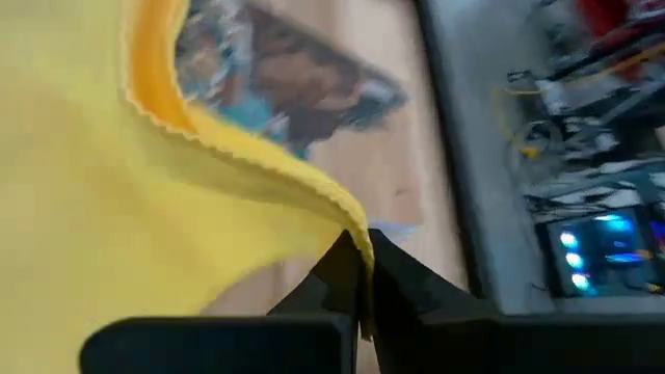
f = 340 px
Question: Depth of the spot at [265, 299] from the viewer?
Answer: I'd say 19.9 centimetres.

Question: Guess how far the spot at [297, 220] is from the lens.
Answer: Depth: 22.3 centimetres.

Question: Between the spot at [427, 46] and the spot at [240, 240], how far is it?
Answer: Roughly 32.1 centimetres.

